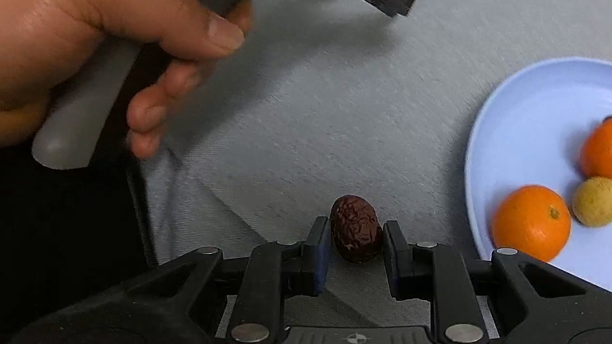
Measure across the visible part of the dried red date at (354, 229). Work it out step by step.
True span ≈ 2.7 cm
Endpoints: (351, 195), (358, 263)
Apparent span = √((358 − 351)² + (263 − 195)²) = 68 px
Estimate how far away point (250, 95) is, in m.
0.23
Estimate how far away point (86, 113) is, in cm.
11.3
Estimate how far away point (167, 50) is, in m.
0.12
